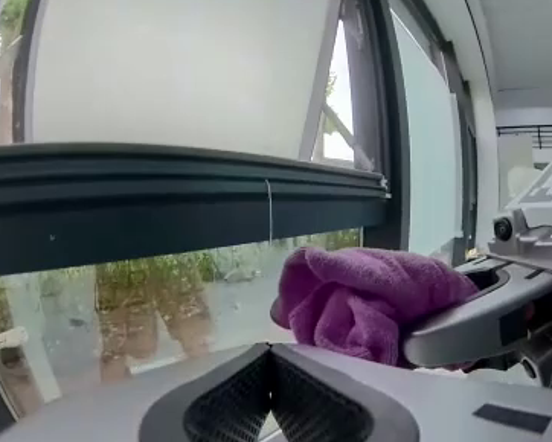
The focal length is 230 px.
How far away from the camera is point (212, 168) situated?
0.274 meters

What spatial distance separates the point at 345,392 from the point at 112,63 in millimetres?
530

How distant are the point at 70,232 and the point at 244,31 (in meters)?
0.547

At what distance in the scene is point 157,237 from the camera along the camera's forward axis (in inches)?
9.68

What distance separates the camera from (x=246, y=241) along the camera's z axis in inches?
12.82

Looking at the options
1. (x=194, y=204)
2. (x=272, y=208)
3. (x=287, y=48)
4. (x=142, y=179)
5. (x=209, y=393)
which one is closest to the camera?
(x=209, y=393)

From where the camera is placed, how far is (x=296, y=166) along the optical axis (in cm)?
36.9

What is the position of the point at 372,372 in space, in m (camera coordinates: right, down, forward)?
(0.038, 0.057, 0.075)

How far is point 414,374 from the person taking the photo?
69 millimetres

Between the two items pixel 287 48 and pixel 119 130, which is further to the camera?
pixel 287 48

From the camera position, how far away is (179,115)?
41.5cm

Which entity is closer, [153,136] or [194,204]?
[194,204]

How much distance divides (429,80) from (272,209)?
1517mm

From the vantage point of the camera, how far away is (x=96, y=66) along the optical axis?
300 mm

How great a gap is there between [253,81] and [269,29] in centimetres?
15.9

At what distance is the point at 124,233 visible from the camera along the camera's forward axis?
221mm

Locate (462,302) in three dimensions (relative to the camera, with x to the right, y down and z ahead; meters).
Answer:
(0.116, 0.049, 0.116)

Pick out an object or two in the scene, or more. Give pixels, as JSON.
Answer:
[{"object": "cloth", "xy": [363, 297]}]
